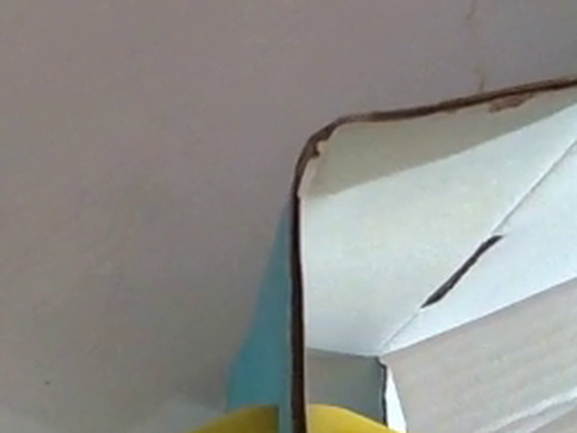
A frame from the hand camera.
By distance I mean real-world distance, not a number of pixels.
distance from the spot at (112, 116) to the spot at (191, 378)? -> 5.8 centimeters
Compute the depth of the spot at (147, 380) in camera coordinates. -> 18.3 centimeters
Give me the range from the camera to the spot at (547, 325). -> 20.3 centimeters
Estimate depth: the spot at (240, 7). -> 19.7 centimeters
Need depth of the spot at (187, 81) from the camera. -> 19.2 centimeters
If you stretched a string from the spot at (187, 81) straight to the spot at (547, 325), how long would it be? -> 9.9 centimeters
